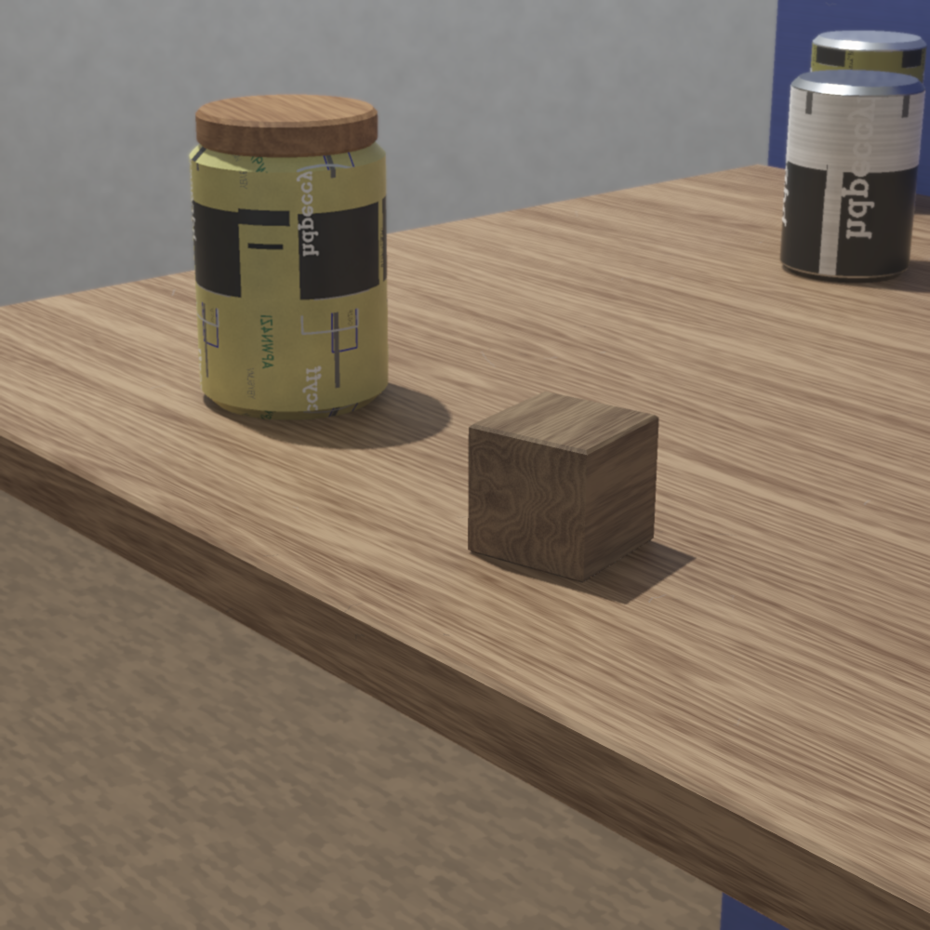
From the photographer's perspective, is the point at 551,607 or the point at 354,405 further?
the point at 354,405

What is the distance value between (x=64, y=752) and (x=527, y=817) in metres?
0.612

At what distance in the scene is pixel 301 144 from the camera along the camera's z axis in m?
0.753

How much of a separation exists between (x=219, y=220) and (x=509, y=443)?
0.675 ft

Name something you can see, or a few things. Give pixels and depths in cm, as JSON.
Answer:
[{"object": "can", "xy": [851, 175], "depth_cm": 100.3}, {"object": "jar", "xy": [290, 255], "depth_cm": 76.5}]

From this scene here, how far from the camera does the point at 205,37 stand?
13.120 feet

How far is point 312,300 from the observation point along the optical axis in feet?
2.538

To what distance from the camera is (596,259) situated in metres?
1.077

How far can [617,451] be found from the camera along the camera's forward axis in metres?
0.631

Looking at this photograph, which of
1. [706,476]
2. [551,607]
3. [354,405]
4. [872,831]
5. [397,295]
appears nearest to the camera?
[872,831]

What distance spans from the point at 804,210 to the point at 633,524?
42.6 cm

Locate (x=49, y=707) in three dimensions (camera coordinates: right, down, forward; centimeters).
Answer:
(-56.3, 32.8, 246.0)

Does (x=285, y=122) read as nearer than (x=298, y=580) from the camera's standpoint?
No

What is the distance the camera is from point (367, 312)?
31.20 inches

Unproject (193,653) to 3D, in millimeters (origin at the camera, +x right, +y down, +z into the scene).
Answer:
(-391, 271, 2617)

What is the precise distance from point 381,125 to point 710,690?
3.569m

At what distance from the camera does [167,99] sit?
405.6cm

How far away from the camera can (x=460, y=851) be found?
2127 millimetres
